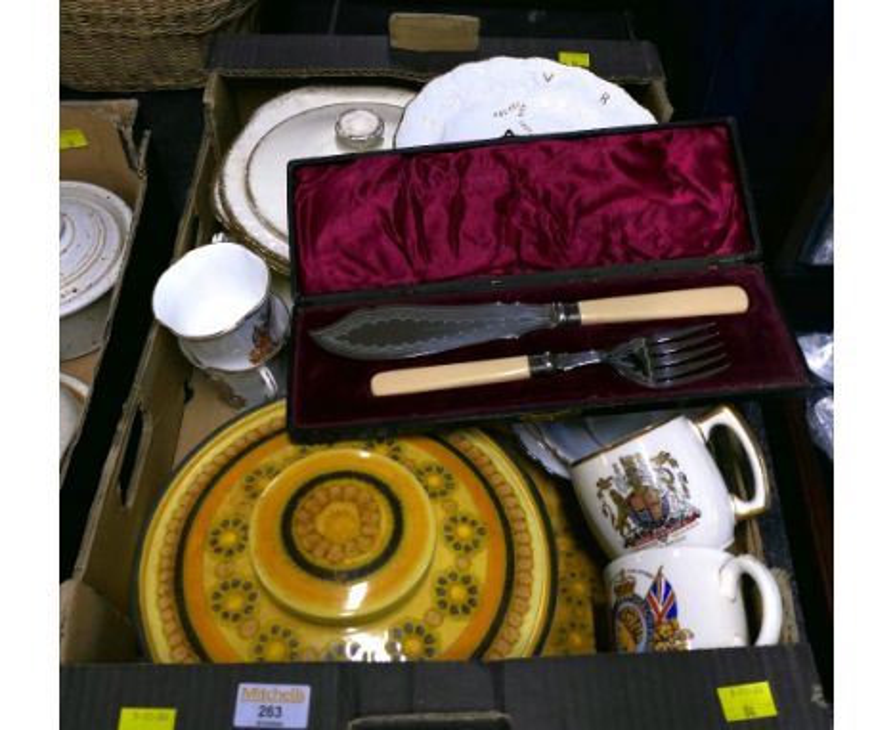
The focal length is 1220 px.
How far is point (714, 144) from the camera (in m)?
0.95
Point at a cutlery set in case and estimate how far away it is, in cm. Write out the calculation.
Position in the image: (523, 258)
Endpoints: (293, 293), (760, 247)
Size in pixels = sqrt((760 - 293)^2 + (293 - 247)^2) = 469 px
Actual size ≈ 36.3 cm
Depth = focal length * actual size / size in pixels = 1220 * 36.3 / 469 = 94.4 cm
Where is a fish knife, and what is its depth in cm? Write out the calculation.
Position in the image: (505, 320)
Endpoints: (314, 339), (746, 297)
Size in pixels = sqrt((746 - 314)^2 + (339 - 297)^2) = 434 px
Actual size ≈ 31.8 cm
Depth = focal length * actual size / size in pixels = 1220 * 31.8 / 434 = 89.4 cm
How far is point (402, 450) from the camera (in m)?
0.87
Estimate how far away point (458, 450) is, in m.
0.88
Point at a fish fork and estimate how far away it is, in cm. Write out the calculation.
Position in the image: (626, 362)
Endpoints: (370, 385), (721, 350)
Size in pixels = sqrt((721 - 370)^2 + (385 - 350)^2) = 353 px
Actual size ≈ 25.1 cm
Depth = focal length * actual size / size in pixels = 1220 * 25.1 / 353 = 86.7 cm
